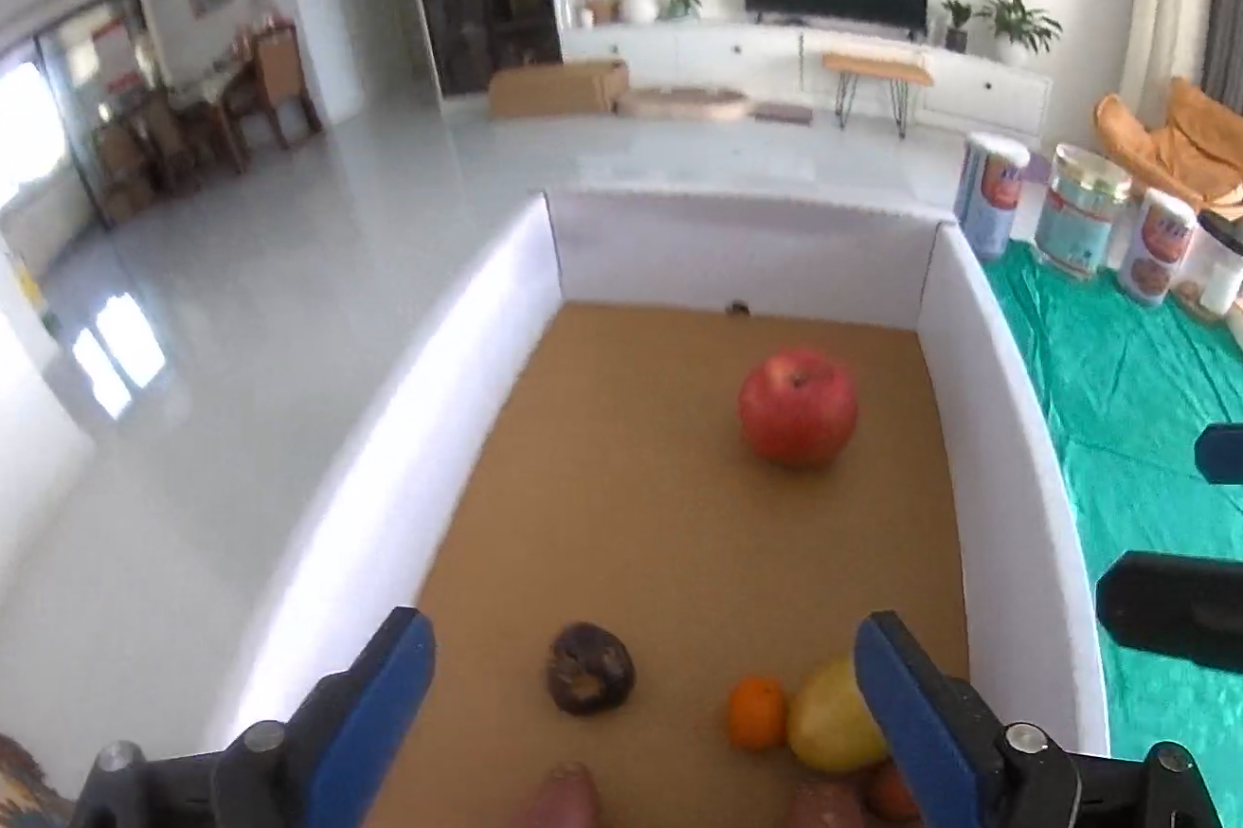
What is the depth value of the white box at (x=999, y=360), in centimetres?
25 cm.
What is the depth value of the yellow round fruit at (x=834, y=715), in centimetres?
20 cm.
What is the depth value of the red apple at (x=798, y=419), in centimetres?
30 cm.
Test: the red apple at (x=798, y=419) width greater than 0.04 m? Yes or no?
Yes.
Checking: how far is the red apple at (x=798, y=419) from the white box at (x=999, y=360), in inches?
4 in.
